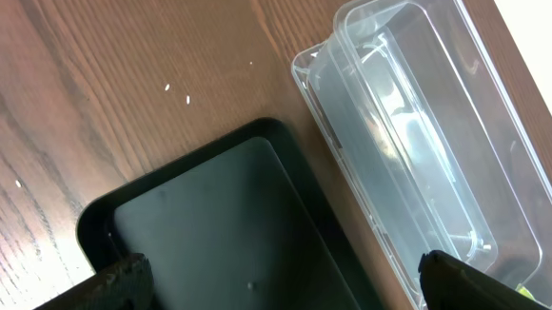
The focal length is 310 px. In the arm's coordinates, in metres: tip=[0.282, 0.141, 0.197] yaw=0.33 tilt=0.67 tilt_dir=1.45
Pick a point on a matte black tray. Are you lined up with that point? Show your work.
Matte black tray: at (224, 224)
Spot straight below the gripper: (210, 223)
Offset right in the picture ≈ 0.013 m
Offset up in the picture ≈ -0.002 m
Picture right, in the arm's axes = (cos(yaw), sin(yaw)) = (cos(0.33), sin(0.33)) = (0.946, 0.324)
Picture up, in the arm's axes = (-sin(yaw), cos(yaw)) = (-0.324, 0.946)
Move = offset right × picture right + offset up × picture up = 0.013 × (0.946, 0.324) + (-0.002) × (-0.324, 0.946) = (0.013, 0.002) m
Target = tip + move = (0.282, 0.141) + (0.013, 0.002) = (0.295, 0.143) m
Length of the move = √(0.013² + 0.002²) = 0.013 m
Lined up (within 0.02 m)? 0.013 < 0.02, so yes
